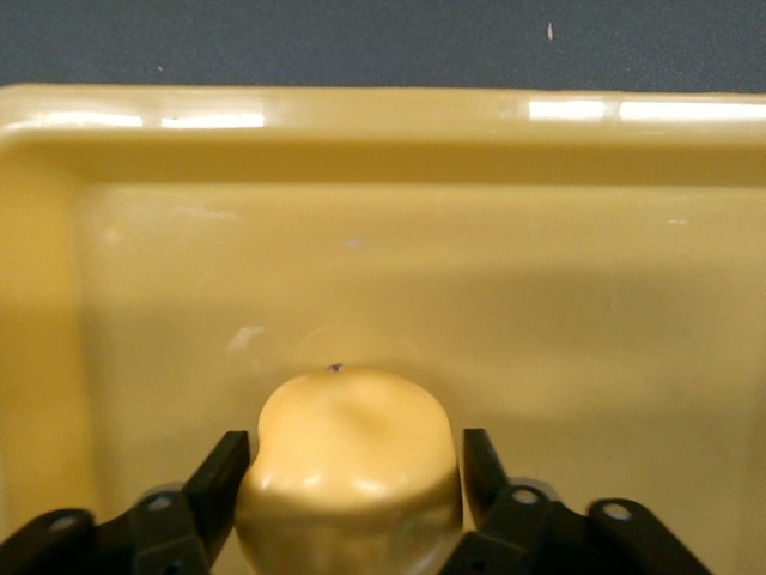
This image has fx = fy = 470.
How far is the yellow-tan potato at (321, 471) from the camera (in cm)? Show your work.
True span: about 5.9 cm
Opposite edges: (247, 471), (459, 471)
Span in the image = 459 - 247 = 212 px
Depth = focal length * true span / span in the image = 470 * 5.9 / 212 = 13.1 cm
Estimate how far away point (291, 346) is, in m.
0.17
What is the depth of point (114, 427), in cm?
16.8
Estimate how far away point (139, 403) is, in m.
0.17
